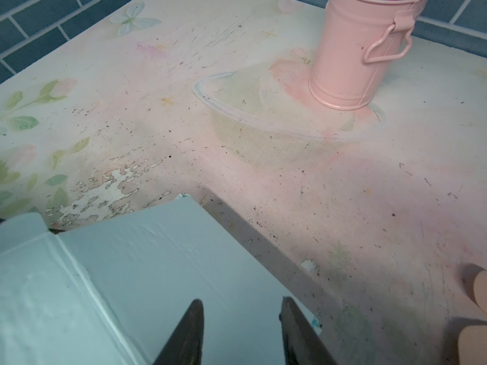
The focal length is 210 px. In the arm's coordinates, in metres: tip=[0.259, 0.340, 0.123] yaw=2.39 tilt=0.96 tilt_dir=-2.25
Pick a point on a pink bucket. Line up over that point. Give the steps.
Pink bucket: at (366, 28)
Going straight down, the gripper lands at: (248, 308)
Error right in the picture ≈ 0.127 m
Error up in the picture ≈ 0.226 m
Picture right, in the arm's axes = (cos(yaw), sin(yaw)) = (cos(2.39), sin(2.39)) = (-0.731, 0.683)
Picture up, in the arm's axes = (-sin(yaw), cos(yaw)) = (-0.683, -0.731)
Move = error right × picture right + error up × picture up = 0.127 × (-0.731, 0.683) + 0.226 × (-0.683, -0.731) = (-0.247, -0.078) m
Goal = tip + move = (0.259, 0.340) + (-0.247, -0.078) = (0.012, 0.262) m
Distance to move = √((-0.247)² + (-0.078)²) = 0.259 m
Lined up to begin with (within 0.02 m)? 0.259 ≥ 0.02, so no
